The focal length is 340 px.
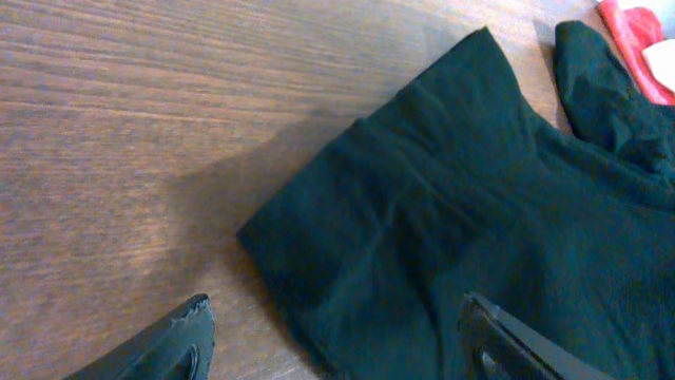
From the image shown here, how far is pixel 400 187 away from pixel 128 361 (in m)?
0.141

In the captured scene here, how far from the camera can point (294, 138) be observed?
170 millimetres

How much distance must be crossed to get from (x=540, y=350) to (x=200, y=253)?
114 millimetres

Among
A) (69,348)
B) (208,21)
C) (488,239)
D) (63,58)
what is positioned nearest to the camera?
(69,348)

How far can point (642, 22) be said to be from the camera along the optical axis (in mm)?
537

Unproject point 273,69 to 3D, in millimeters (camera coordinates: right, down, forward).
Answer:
(-34, -63, 178)

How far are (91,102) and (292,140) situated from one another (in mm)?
83

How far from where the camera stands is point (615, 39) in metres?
0.501

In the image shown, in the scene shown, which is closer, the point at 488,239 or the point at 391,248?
the point at 391,248

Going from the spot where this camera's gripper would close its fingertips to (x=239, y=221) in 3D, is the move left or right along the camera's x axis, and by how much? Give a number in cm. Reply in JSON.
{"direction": "left", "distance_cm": 4.0}

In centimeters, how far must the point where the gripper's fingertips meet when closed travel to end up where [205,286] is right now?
5.9

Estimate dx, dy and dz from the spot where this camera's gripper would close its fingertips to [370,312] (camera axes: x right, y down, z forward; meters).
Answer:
(0.015, 0.020, 0.055)

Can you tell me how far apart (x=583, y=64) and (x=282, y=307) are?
382 millimetres

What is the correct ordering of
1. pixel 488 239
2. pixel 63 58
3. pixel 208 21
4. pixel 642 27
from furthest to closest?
pixel 642 27
pixel 488 239
pixel 208 21
pixel 63 58

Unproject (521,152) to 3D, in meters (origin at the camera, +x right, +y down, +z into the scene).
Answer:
(0.131, -0.027, 0.244)

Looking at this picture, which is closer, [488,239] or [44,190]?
[44,190]

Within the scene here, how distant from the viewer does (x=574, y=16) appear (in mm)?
451

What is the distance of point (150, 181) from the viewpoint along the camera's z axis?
131 mm

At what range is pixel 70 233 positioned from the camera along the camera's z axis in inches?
4.47

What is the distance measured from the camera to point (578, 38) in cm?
34.7

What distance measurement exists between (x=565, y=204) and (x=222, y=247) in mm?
228

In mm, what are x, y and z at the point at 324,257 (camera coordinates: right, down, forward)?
(-6, 28, 147)

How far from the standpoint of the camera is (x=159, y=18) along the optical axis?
0.156m

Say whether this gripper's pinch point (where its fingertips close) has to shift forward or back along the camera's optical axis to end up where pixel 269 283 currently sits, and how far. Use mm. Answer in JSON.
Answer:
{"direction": "forward", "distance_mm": 43}

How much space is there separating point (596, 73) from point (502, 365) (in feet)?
1.274

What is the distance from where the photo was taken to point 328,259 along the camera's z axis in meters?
0.147
